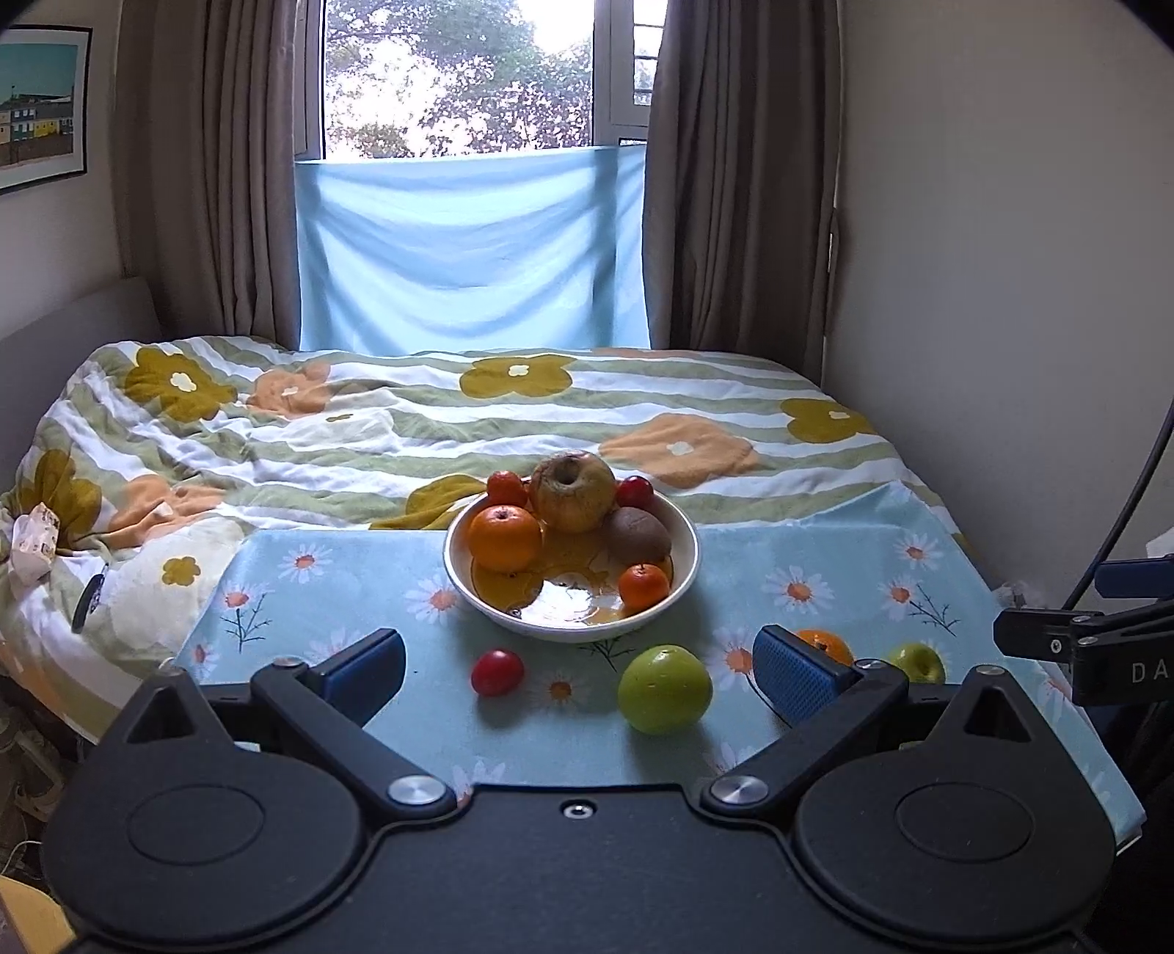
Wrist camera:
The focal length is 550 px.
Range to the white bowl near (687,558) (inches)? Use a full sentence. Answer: The white bowl near (687,558) has a depth from the camera of 16.4 in.
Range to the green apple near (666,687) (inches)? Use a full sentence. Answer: The green apple near (666,687) has a depth from the camera of 11.5 in.
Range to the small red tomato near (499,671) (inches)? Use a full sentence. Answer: The small red tomato near (499,671) has a depth from the camera of 13.0 in.
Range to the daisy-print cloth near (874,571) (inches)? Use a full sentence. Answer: The daisy-print cloth near (874,571) has a depth from the camera of 17.1 in.
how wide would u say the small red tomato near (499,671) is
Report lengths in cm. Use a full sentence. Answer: From the image, the width of the small red tomato near (499,671) is estimated at 3.3 cm.
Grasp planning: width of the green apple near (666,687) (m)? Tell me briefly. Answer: Measured across, the green apple near (666,687) comes to 0.054 m.
